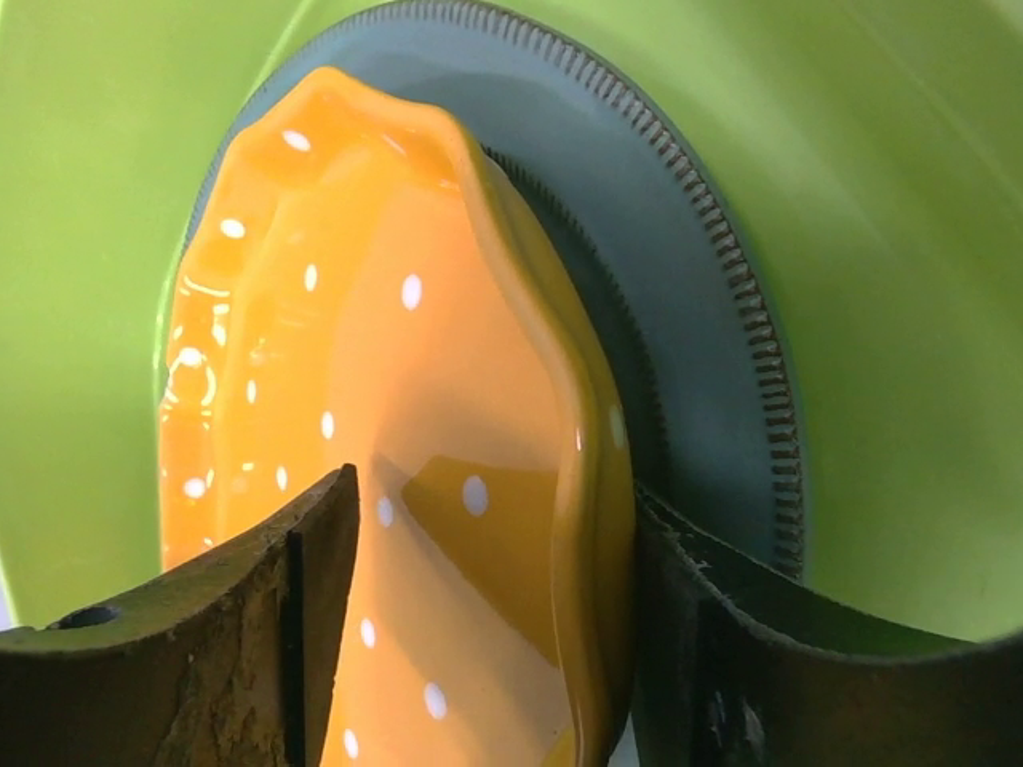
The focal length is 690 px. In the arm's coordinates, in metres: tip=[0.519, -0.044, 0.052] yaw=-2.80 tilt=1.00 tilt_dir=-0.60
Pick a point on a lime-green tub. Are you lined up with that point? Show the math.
Lime-green tub: at (934, 143)
Where the gripper would land, going straight down: (480, 483)
Offset right in the image ≈ 0.076 m
Offset up in the image ≈ 0.064 m
Image right, in the arm's axes = (cos(yaw), sin(yaw)) = (cos(-2.80), sin(-2.80)) = (-0.942, -0.335)
Image up, in the arm's axes = (-sin(yaw), cos(yaw)) = (0.335, -0.942)
Move = offset right × image right + offset up × image up = 0.076 × (-0.942, -0.335) + 0.064 × (0.335, -0.942) = (-0.050, -0.086) m
Target = tip + move = (0.519, -0.044) + (-0.050, -0.086) = (0.469, -0.130) m
Length of the move = √((-0.050)² + (-0.086)²) = 0.099 m
Lined up (within 0.02 m)? 0.099 ≥ 0.02, so no
